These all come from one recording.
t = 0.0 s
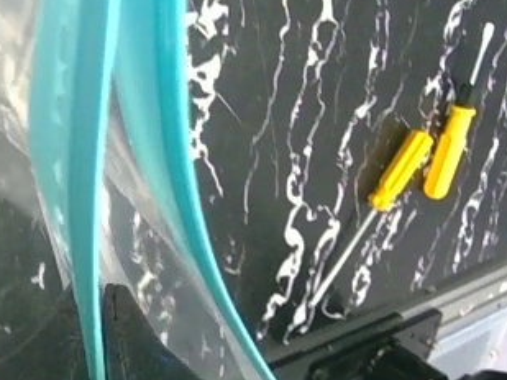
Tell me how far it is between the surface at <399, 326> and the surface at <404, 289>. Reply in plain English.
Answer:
distance from the surface at <399, 326> to the surface at <404, 289> is roughly 0.041 metres
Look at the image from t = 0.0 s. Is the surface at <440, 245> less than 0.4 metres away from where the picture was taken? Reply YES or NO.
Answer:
NO
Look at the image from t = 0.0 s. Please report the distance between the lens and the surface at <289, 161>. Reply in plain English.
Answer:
The surface at <289, 161> has a depth from the camera of 0.504 metres.
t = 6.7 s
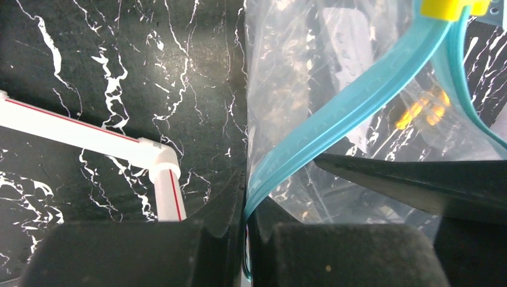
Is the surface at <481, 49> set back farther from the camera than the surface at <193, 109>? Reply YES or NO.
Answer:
YES
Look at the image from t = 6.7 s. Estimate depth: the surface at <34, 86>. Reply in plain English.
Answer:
Looking through the camera, the surface at <34, 86> is about 0.240 metres away.
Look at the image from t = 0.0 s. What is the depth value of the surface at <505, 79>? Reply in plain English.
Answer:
Measured from the camera, the surface at <505, 79> is 0.676 metres away.
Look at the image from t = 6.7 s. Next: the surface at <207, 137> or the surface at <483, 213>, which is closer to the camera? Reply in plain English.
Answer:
From the camera's viewpoint, the closer of the surface at <207, 137> and the surface at <483, 213> is the surface at <483, 213>.
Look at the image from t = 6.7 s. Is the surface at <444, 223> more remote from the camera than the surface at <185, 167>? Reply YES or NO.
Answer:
NO
